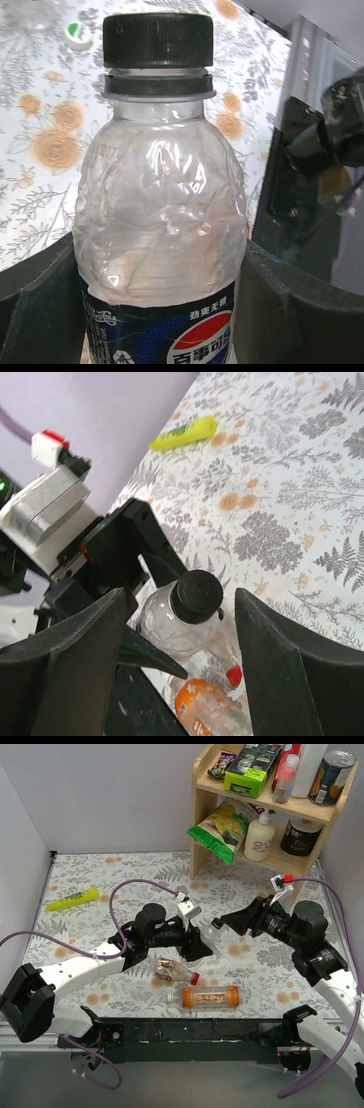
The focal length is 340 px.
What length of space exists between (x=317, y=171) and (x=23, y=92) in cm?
36.5

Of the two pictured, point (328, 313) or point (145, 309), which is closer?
point (328, 313)

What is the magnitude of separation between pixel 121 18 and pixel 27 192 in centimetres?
26.3

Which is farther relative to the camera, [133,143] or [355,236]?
[355,236]

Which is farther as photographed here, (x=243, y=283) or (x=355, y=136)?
(x=355, y=136)

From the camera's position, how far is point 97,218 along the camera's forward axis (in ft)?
0.29

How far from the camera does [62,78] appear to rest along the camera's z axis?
36.2 cm

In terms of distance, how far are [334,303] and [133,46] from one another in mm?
70

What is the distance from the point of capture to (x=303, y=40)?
588mm

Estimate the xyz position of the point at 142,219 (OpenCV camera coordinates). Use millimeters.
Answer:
(-10, 10, 84)

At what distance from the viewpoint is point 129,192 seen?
8.5 cm

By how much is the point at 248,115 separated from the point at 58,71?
0.813 ft

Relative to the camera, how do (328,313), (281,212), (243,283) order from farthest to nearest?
(281,212) > (243,283) > (328,313)

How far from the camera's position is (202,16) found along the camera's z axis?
0.08m

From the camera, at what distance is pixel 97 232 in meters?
0.09

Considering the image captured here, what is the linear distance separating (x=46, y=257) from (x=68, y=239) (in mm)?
17

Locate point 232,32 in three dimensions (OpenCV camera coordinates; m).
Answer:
(0.075, -0.224, 0.515)

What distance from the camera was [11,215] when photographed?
28.9cm

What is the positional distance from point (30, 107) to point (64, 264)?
28.4 centimetres

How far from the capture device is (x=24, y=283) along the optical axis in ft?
0.26

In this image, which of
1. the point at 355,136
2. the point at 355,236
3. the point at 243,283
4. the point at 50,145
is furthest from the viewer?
the point at 355,236

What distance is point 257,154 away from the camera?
44.4cm

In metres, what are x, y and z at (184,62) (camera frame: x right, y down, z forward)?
(0.001, -0.029, 0.081)
